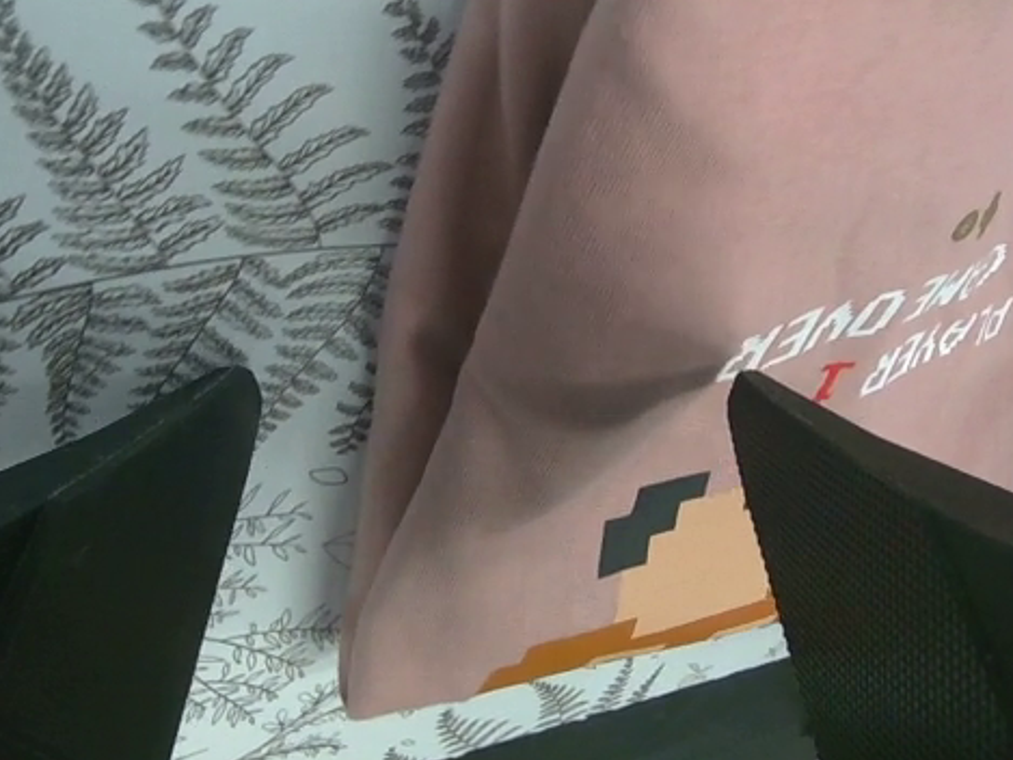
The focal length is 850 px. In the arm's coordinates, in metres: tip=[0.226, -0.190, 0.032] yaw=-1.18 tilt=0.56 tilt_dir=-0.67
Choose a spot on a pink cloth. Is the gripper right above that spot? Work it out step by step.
Pink cloth: pixel (819, 104)
Going straight down, the gripper lands at: (485, 388)
Offset right in the picture ≈ 0.047 m
Offset up in the picture ≈ 0.051 m
Picture right, in the arm's axes = (cos(yaw), sin(yaw)) = (cos(-1.18), sin(-1.18)) = (0.381, -0.925)
Picture up, in the arm's axes = (-sin(yaw), cos(yaw)) = (0.925, 0.381)
Move = offset right × picture right + offset up × picture up = 0.047 × (0.381, -0.925) + 0.051 × (0.925, 0.381) = (0.065, -0.024) m
Target = tip + move = (0.226, -0.190) + (0.065, -0.024) = (0.291, -0.214) m
Length of the move = √(0.065² + (-0.024)²) = 0.069 m
Lined up (within 0.02 m)? 0.069 ≥ 0.02, so no
